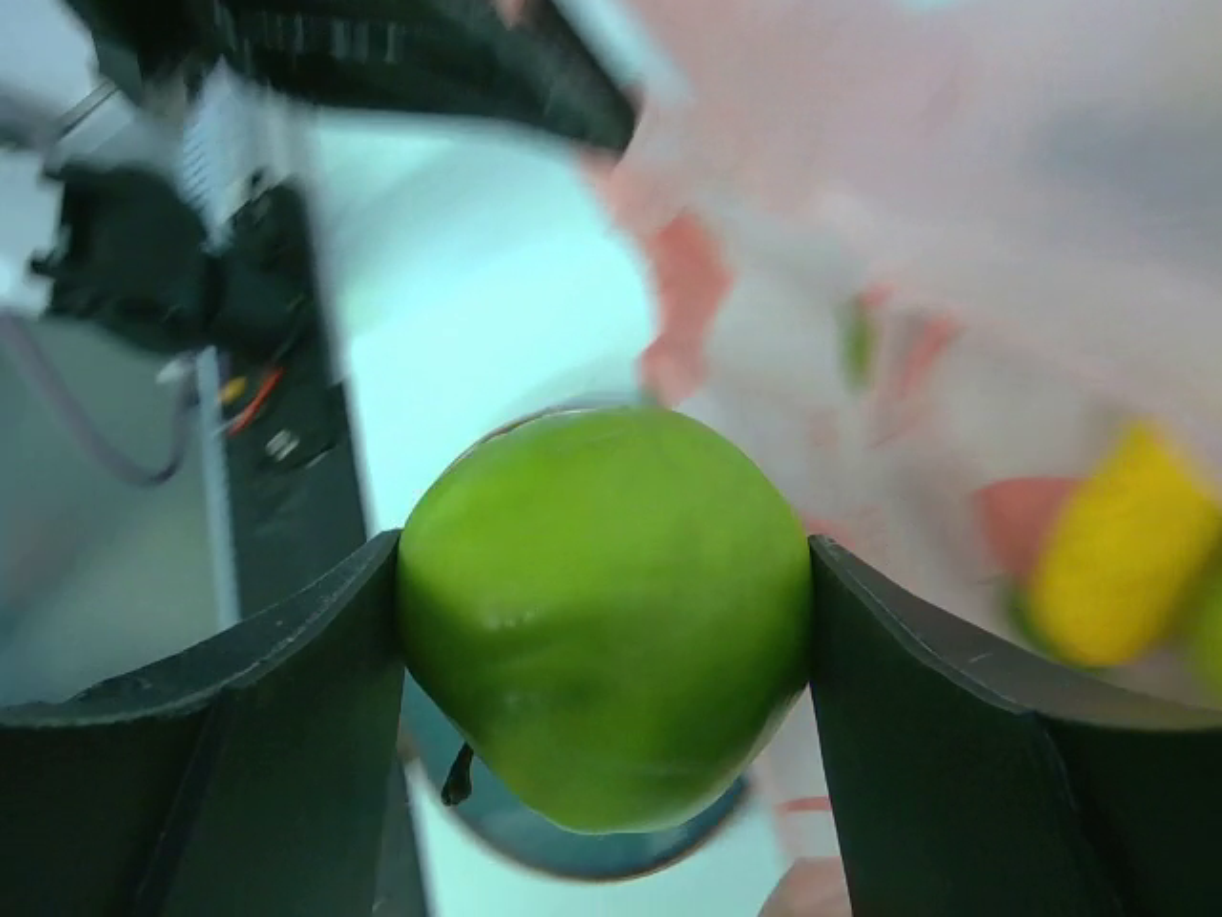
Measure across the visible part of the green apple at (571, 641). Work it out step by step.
Real span: about 7.0 cm
Edges: (460, 733), (768, 479)
Span in pixels = sqrt((768 - 460)^2 + (733 - 479)^2) = 399 px
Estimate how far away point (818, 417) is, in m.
0.345
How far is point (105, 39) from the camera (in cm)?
15.4
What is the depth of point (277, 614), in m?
0.101
